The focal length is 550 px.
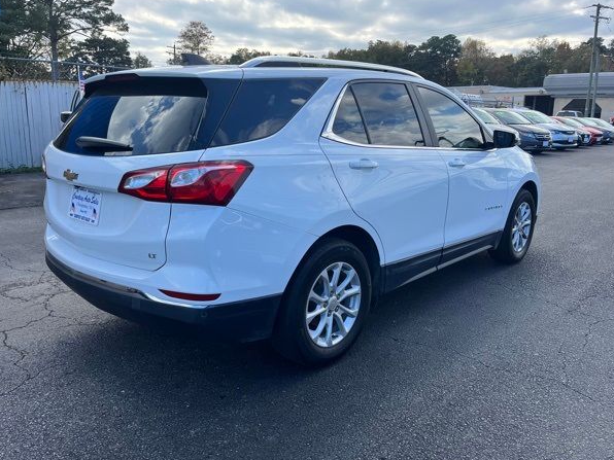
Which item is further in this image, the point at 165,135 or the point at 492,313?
the point at 492,313

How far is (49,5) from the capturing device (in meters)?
46.7

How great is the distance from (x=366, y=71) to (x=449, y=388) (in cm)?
225

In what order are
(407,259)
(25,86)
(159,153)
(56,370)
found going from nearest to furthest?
(159,153), (56,370), (407,259), (25,86)

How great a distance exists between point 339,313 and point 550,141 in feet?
61.9

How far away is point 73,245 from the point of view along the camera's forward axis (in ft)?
11.3

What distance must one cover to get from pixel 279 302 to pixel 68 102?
1206 centimetres

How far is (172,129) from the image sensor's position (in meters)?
2.97

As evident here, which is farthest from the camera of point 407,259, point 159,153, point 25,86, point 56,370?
point 25,86

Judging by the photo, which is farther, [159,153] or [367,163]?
[367,163]

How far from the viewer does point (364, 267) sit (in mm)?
3683

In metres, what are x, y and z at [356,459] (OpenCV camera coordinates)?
(0.24, 1.12, 2.69)

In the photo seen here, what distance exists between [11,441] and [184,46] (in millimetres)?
76719

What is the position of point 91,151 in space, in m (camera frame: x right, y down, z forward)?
(-1.26, -0.46, 3.25)

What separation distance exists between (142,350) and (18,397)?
0.82 m

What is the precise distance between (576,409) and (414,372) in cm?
95

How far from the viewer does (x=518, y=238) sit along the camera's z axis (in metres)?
5.95

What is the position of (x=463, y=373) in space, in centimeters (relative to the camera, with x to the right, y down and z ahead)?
(101, 92, 356)

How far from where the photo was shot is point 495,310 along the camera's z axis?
4.65m

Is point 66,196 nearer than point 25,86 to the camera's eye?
Yes

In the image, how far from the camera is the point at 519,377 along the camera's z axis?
138 inches

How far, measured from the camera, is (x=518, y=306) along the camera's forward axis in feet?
15.6

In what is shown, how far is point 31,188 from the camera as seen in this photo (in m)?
10.4
